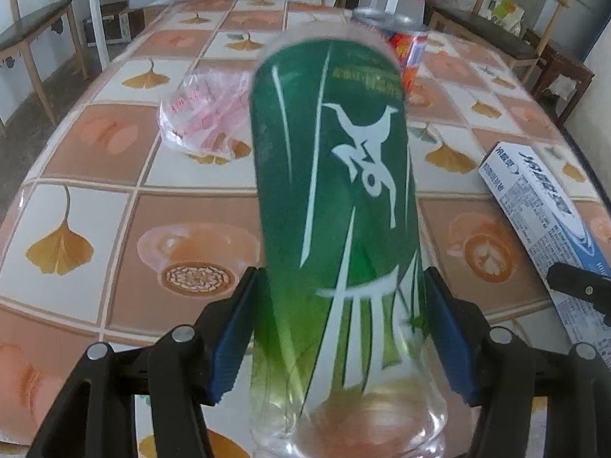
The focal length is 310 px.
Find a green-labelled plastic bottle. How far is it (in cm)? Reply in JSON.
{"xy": [337, 182], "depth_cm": 9.5}
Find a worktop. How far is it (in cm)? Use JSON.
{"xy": [85, 167], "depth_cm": 17.4}
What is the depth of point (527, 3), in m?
1.277
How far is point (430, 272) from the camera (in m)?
0.104
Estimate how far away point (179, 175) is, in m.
0.191
